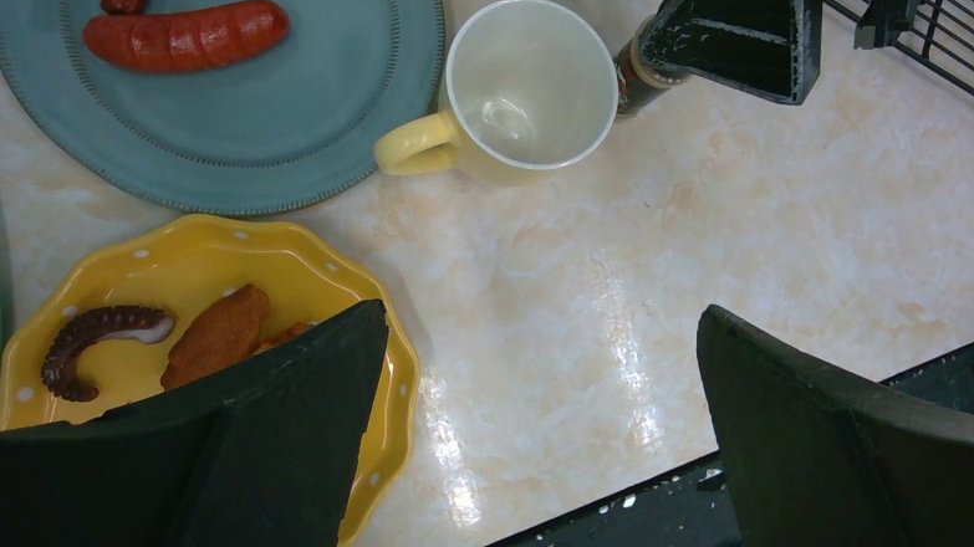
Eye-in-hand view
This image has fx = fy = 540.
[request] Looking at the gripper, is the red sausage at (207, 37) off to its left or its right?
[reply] Left!
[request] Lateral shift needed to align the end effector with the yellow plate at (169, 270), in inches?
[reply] About 7.6 in to the left, I think.
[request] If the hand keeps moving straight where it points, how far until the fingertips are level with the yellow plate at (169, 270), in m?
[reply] Still 0.091 m.
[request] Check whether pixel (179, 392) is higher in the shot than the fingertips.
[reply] No.
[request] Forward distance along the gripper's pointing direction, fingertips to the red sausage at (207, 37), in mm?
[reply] 175 mm along the approach axis.
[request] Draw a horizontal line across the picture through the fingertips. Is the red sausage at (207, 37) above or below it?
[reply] The red sausage at (207, 37) appears above the fingertips in the picture.
